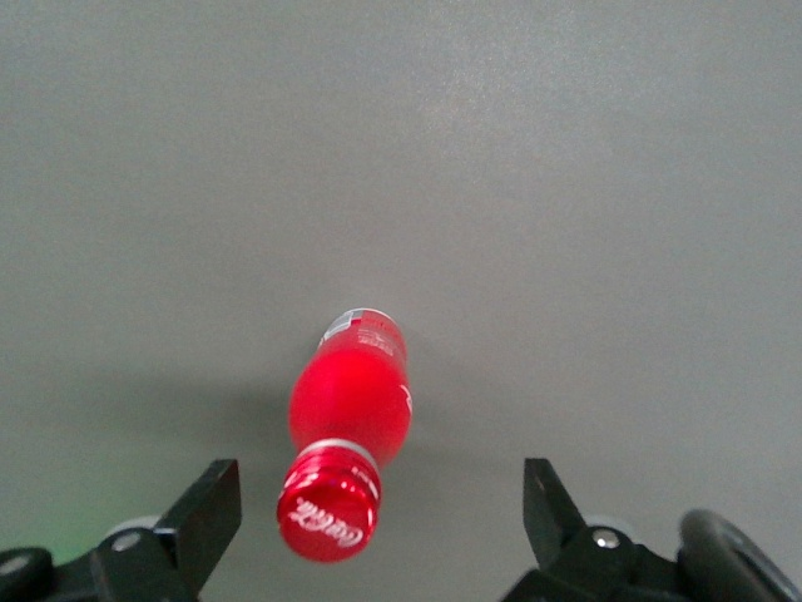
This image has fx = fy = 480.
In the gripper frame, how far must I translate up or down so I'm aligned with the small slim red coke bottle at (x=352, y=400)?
Move 21 millimetres up.
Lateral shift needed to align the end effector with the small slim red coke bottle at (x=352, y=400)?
That's 8 millimetres left.
